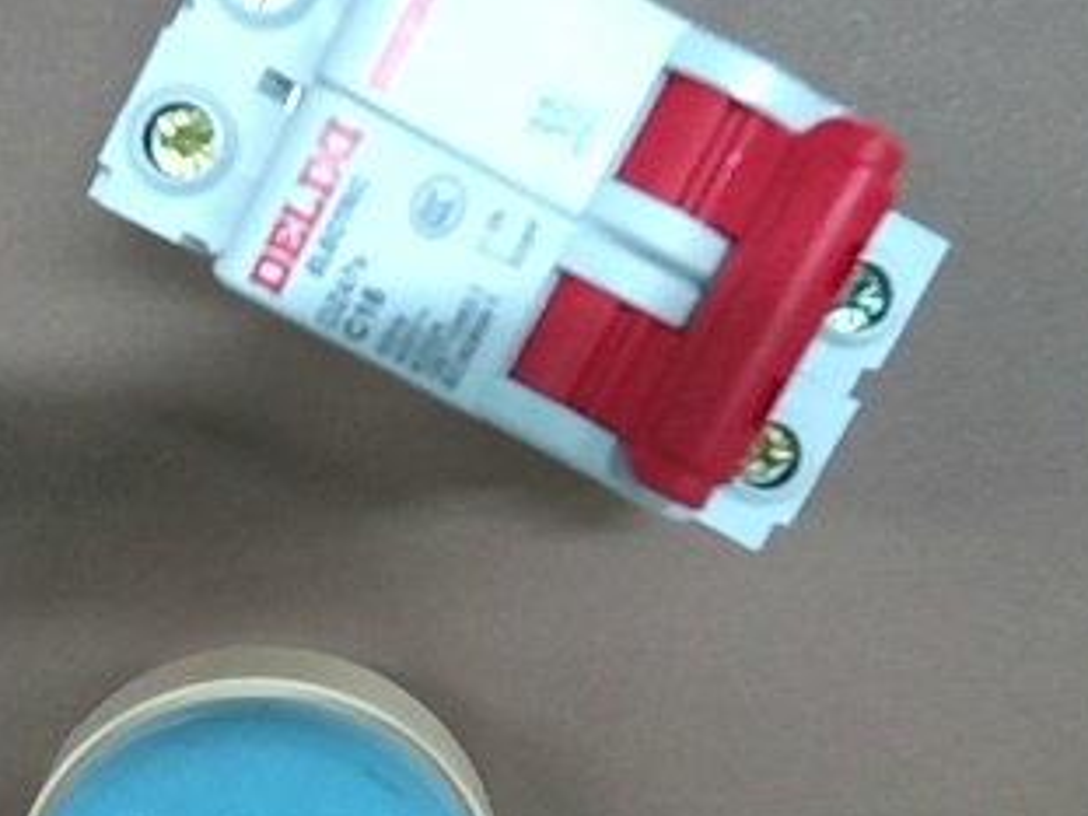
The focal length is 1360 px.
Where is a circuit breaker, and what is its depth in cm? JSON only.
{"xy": [442, 145], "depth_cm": 10.6}
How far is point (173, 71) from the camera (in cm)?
12.7
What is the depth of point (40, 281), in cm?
17.0
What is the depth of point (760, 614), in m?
0.178
